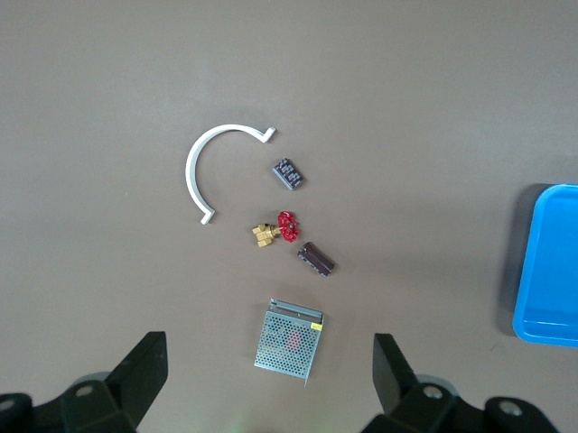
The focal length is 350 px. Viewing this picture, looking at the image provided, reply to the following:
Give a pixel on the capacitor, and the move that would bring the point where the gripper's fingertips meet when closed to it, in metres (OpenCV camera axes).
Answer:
(316, 259), offset (0.052, 0.004, 0.426)

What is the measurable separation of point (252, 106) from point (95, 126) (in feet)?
0.92

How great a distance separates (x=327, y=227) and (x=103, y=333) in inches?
19.03

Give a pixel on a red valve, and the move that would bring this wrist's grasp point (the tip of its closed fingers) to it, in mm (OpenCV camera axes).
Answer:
[285,225], offset (1, -55, 399)

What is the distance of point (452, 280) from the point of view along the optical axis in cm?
59.9

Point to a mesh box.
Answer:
(289, 338)

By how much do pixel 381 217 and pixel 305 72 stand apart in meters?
0.27

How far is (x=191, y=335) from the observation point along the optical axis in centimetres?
66.3

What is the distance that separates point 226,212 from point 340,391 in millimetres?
397

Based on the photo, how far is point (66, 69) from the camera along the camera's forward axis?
594mm

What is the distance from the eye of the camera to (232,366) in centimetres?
66.7

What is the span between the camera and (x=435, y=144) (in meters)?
0.56

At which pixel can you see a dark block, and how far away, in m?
(289, 173), 0.567 m

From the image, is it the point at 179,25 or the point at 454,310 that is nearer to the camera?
the point at 179,25

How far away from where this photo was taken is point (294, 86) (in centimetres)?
56.6

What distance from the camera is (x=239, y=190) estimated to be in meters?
0.60

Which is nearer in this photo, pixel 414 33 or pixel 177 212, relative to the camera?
pixel 414 33

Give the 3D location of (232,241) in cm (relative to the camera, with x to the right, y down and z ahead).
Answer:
(-10.5, 3.7, 62.3)

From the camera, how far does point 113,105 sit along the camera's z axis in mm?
598

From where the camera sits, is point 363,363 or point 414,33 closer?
point 414,33

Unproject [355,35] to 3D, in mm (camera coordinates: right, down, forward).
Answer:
(99, -289, 544)
